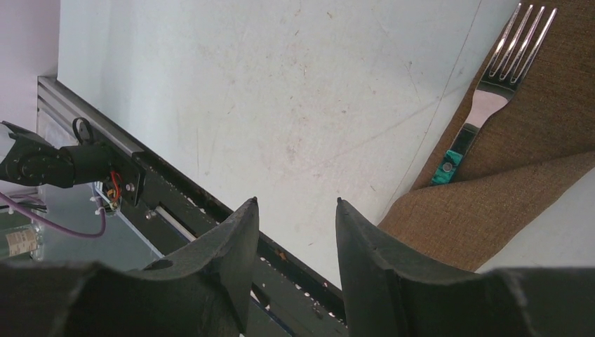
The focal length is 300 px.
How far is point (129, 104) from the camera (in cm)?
47.2
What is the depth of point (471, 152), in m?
0.216
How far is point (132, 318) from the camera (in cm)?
4.2
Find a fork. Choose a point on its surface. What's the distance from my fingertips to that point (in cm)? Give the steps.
Where the fingertips would meet: at (296, 203), depth ≈ 14.9 cm
Fork: at (501, 80), depth ≈ 20.7 cm
Ahead = object depth − fingertip depth = 20.7 − 14.9 = 5.8 cm
Right of the fingertips ≈ 14.0 cm
Down from the fingertips ≈ -7.8 cm
Total distance = √(ahead² + right² + down²) = √(5.8² + 14.0² + (-7.8)²) = 17.0 cm
